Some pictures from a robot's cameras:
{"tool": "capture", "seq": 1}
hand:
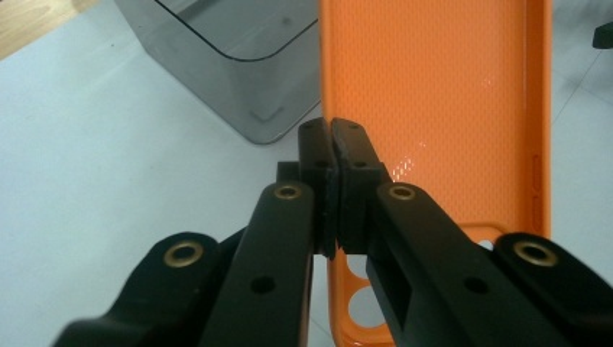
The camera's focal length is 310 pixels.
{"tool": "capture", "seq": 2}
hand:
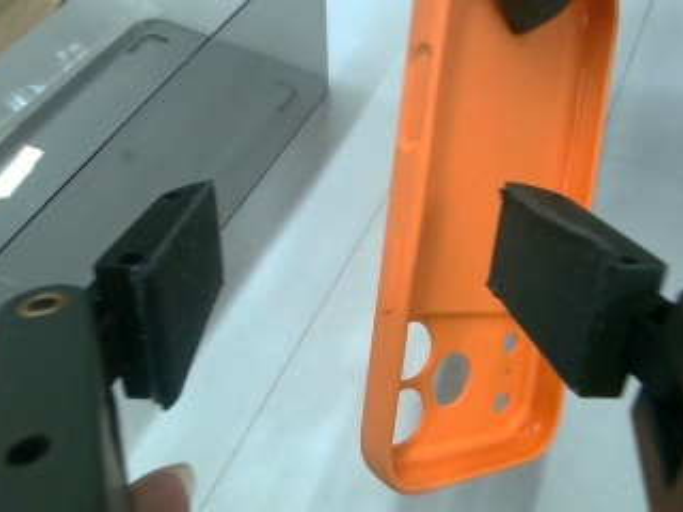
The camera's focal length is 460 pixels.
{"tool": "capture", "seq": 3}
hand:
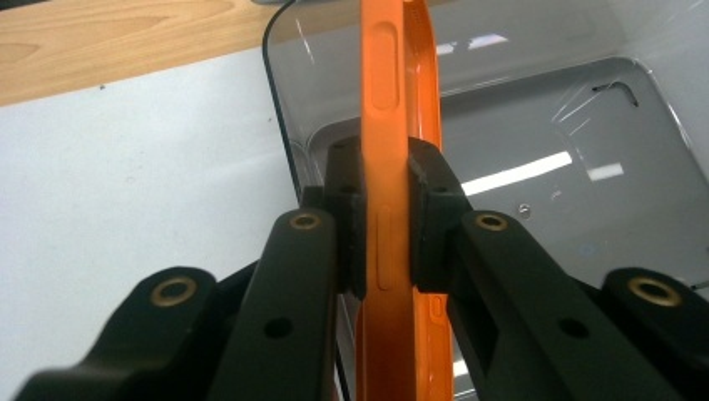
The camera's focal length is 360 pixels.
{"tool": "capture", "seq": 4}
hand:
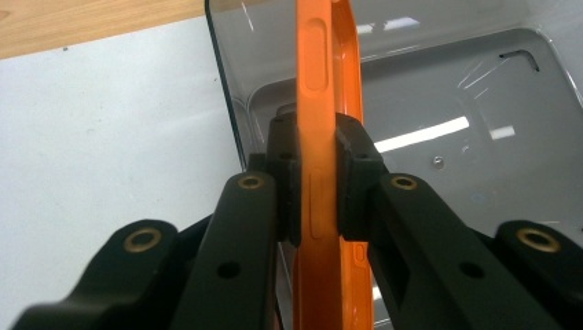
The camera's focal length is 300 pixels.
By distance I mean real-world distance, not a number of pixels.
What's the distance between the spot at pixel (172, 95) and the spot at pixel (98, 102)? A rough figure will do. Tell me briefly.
~2 inches
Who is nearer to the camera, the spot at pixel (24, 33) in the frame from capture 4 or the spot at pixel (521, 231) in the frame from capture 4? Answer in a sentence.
It looks like the spot at pixel (521, 231) in the frame from capture 4 is nearer.
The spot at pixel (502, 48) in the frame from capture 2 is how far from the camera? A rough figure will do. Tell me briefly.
It's roughly 5 inches from the lens.
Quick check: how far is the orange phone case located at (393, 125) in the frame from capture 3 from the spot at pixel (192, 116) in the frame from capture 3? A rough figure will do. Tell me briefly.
7 inches
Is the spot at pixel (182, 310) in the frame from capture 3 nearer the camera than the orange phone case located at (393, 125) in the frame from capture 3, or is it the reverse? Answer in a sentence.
The spot at pixel (182, 310) in the frame from capture 3 is the nearer one.
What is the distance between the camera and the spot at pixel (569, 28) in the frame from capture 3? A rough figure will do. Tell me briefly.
9 inches.
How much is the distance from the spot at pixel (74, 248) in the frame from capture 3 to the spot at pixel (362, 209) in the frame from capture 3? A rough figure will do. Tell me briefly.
Around 8 inches, point to point.
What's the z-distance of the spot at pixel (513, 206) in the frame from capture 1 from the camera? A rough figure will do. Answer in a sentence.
The camera is 5 inches from the spot at pixel (513, 206) in the frame from capture 1.
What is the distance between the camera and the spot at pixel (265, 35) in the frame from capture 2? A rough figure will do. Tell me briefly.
I'd say 8 inches.
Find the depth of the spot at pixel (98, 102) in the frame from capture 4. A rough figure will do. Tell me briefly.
8 inches from the camera.
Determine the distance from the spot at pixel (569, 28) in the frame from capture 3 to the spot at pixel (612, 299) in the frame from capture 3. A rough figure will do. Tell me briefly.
Just about 9 inches.
